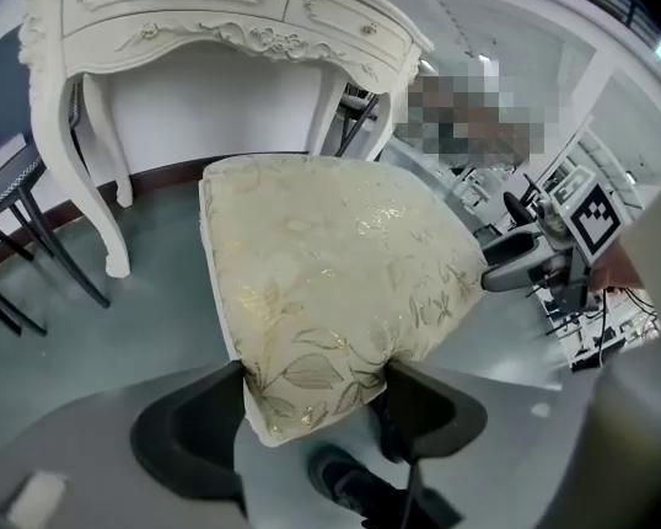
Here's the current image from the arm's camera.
Please determine whether the spot at (338, 367) is closer to the camera than the spot at (205, 268). Return a boolean. true
distance from camera to the spot at (285, 137) in centimetres? Roughly is fine. Digits only. 84
Please report the distance between the lens and the spot at (268, 340). Answer in centimetres. Roughly is fine. Digits only. 8
So how far is the spot at (283, 405) from the spot at (277, 345) in centimetres? Roughly is fine. Digits only. 3
For this image, determine the depth of the spot at (283, 405). Answer in centimetres. Roughly is fine. Digits only. 7
Is the spot at (152, 215) nearer the camera than the spot at (277, 345), or is it the reverse? spot at (277, 345)
